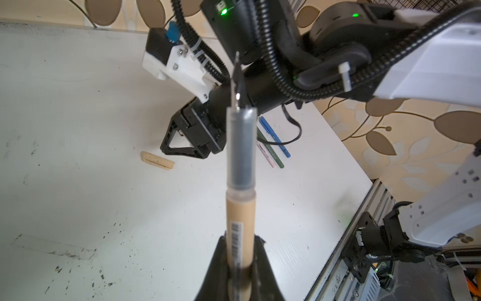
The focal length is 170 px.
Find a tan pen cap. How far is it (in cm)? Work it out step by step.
Pixel: (157, 160)
Edge pixels: (141, 155), (173, 167)
Apparent size = √((173 − 141)² + (167 − 155)²) = 34 px
Real size ≈ 6.0 cm
Distance = focal length × real size / apparent size = 170 × 6.0 / 34 = 30.0 cm
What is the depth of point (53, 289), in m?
0.200
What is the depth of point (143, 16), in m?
0.459
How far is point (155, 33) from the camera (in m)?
0.187
